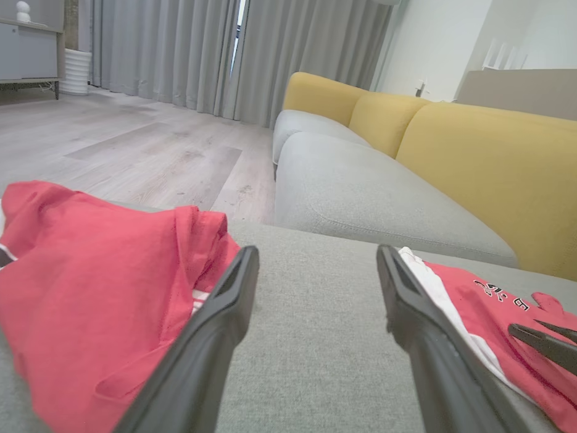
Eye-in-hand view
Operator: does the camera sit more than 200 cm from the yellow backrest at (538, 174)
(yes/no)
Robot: No.
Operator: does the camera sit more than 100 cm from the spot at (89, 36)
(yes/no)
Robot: Yes.
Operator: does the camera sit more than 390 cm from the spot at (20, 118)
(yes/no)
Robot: No.
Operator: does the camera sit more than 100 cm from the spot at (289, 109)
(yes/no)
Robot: Yes.
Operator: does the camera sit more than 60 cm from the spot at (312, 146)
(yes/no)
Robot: Yes.
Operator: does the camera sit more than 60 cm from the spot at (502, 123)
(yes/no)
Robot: Yes.
